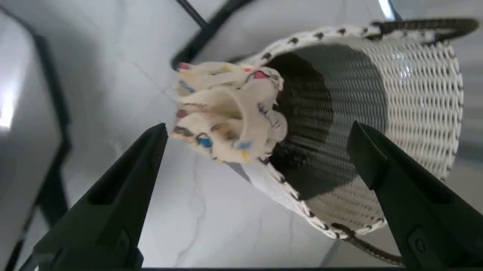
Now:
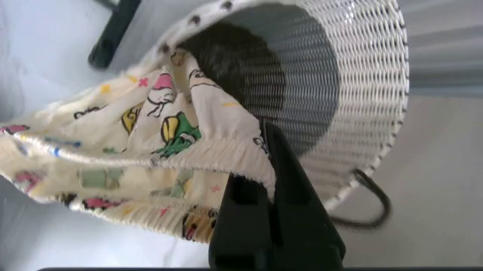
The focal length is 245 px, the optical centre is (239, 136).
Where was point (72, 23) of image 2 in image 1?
[168, 30]
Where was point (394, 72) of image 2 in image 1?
[444, 130]
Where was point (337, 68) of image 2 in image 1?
[387, 115]
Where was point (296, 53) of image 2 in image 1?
[350, 94]
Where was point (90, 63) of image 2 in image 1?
[172, 64]
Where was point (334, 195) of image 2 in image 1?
[366, 225]
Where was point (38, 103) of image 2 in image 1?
[123, 85]
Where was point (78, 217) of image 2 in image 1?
hidden
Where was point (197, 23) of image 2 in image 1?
[294, 44]
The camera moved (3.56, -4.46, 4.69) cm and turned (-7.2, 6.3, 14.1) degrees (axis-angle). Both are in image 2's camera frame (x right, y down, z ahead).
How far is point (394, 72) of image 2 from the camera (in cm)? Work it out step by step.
In image 1: (444, 130)
Lens distortion: small
Corrected for the turn = (444, 130) rotated by (7.2, -6.3, -14.1) degrees = (395, 57)
Shift in y = 57 - 72 = -15 px
Pixels from centre = 57 - 136 = -79 px
Depth = (focal length * move down - pixels from centre * move ahead) / shift = (245 * (-4.46) - (-79) * 4.69) / (-15) = (-1092.7 - (-370.51)) / (-15) = -722.19 / (-15) = 48.1 cm
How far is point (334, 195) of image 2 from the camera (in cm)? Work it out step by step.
In image 1: (366, 225)
Lens distortion: small
Corrected for the turn = (366, 225) rotated by (7.2, -6.3, -14.1) degrees = (343, 161)
Shift in y = 161 - 195 = -34 px
Pixels from centre = 161 - 136 = 25 px
Depth = (focal length * move down - pixels from centre * move ahead) / shift = (245 * (-4.46) - 25 * 4.69) / (-34) = (-1092.7 - 117.25) / (-34) = -1209.95 / (-34) = 35.6 cm
